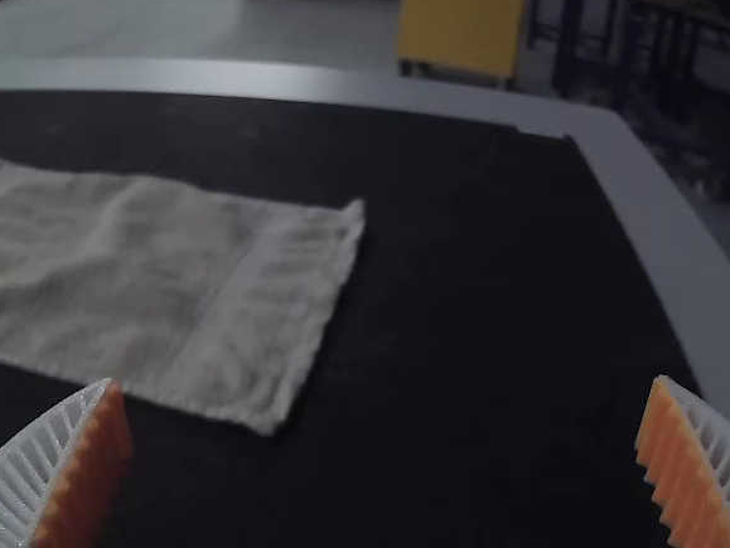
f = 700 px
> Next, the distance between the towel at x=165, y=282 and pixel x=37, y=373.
About 0.122 m.
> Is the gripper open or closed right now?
The gripper is open, with its two fingers far apart.
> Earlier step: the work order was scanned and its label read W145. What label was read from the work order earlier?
W145
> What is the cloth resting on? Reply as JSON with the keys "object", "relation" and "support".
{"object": "cloth", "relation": "on", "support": "black surface"}
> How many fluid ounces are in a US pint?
There are 16 US fluid ounces in a US pint.
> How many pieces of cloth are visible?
Just one
